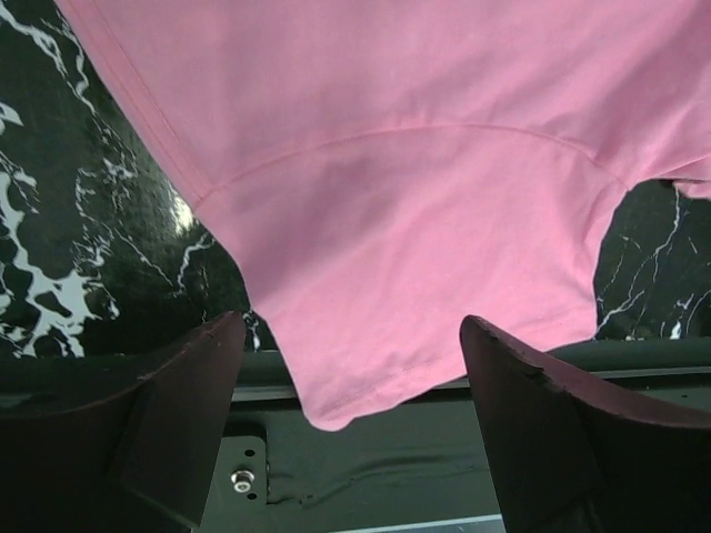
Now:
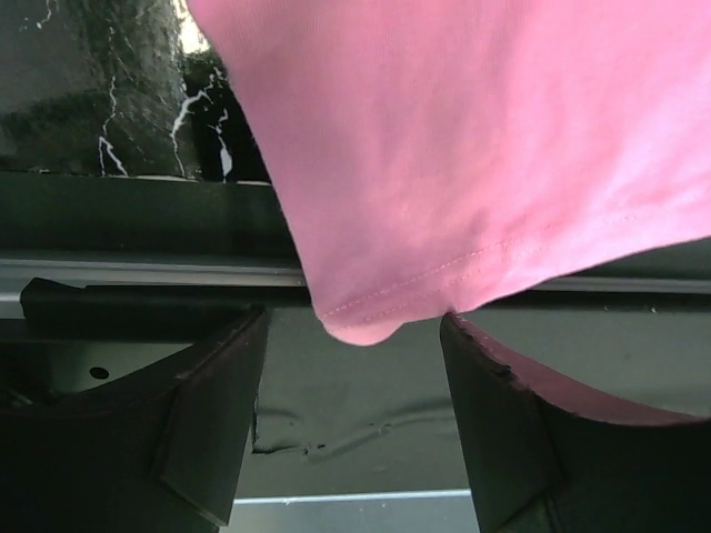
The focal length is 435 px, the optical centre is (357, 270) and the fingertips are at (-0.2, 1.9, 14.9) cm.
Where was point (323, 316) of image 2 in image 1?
[308, 414]
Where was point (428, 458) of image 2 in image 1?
[381, 501]
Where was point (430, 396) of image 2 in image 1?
[377, 459]
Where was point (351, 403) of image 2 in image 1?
[328, 466]
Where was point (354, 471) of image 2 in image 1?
[333, 513]
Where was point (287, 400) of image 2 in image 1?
[287, 467]
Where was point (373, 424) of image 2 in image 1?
[343, 479]
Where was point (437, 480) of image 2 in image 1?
[390, 517]
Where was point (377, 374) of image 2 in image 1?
[343, 447]
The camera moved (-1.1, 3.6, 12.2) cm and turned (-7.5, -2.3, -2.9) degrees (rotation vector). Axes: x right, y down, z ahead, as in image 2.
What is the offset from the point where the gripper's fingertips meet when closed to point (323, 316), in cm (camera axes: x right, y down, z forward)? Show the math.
Same point in image 1: (308, 414)
Lens distortion: small, but the parallax is too slight for a reliable depth
Estimated depth ≈ 14.6 cm
Right of the camera = (x - centre x) * depth / focal length = (323 - 357) * 14.6 / 435 = -1.1 cm
Down from the camera = (y - centre y) * depth / focal length = (316 - 270) * 14.6 / 435 = 1.5 cm
Offset = (right, down, depth) - fingertips = (-1.1, 1.5, 14.6) - (-0.2, 1.9, 14.9) = (-0.9, -0.4, -0.3) cm
Between the fingers? yes
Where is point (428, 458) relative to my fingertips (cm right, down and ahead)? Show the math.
Same point in image 1: (381, 501)
Lens distortion: small
Corrected for the turn = (381, 501) rotated by (7.5, 2.3, 2.9) degrees = (387, 434)
Shift in x = 387 - 428 = -41 px
Pixels from centre = 387 - 357 = 30 px
Depth = (focal length * move right - pixels from centre * move ahead) / shift = (435 * (-1.1) - 30 * 12.2) / (-41) = (-478.5 - 366) / (-41) = -844.5 / (-41) = 20.6 cm
Right of the camera = (x - centre x) * depth / focal length = (428 - 357) * 20.6 / 435 = 3.4 cm
Down from the camera = (y - centre y) * depth / focal length = (458 - 270) * 20.6 / 435 = 8.9 cm
Offset = (right, down, depth) - fingertips = (3.4, 8.9, 20.6) - (-0.2, 1.9, 14.9) = (3.6, 7.0, 5.7) cm
Between the fingers? no
